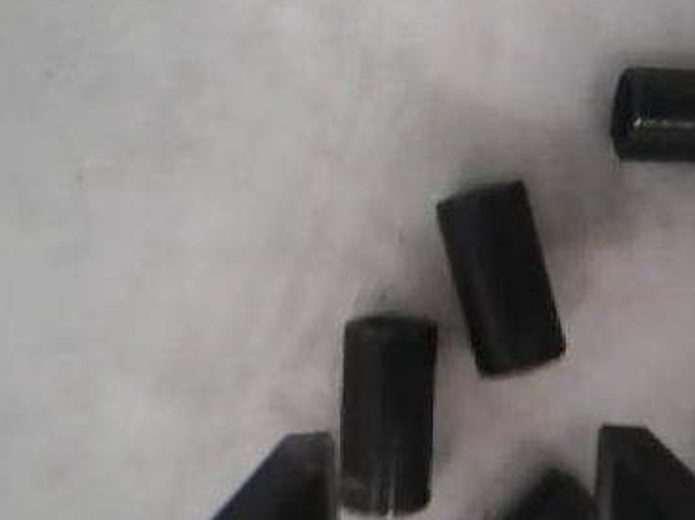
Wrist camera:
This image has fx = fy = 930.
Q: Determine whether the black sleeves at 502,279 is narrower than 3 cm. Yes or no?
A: yes
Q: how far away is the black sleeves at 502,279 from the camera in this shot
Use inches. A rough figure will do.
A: around 7 in
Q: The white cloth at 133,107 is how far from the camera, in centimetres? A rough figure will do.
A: around 18 cm
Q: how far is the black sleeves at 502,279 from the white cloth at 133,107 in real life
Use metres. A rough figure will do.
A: around 0.08 m
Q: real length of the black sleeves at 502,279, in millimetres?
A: around 35 mm
